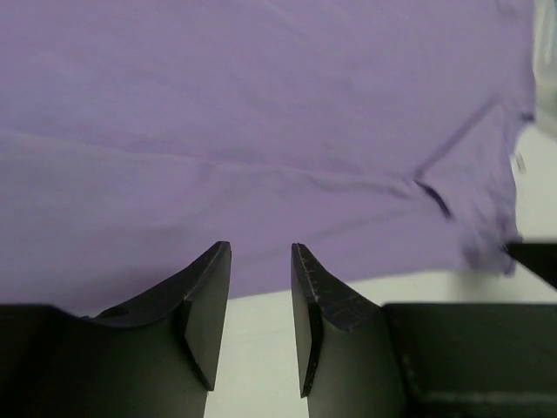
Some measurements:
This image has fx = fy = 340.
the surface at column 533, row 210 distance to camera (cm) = 51.7
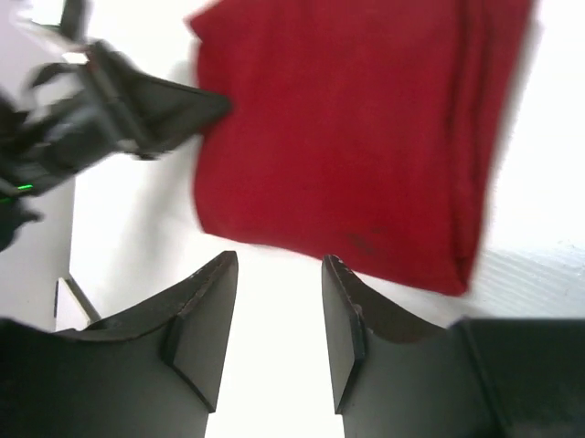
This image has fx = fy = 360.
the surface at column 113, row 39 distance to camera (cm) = 55.6
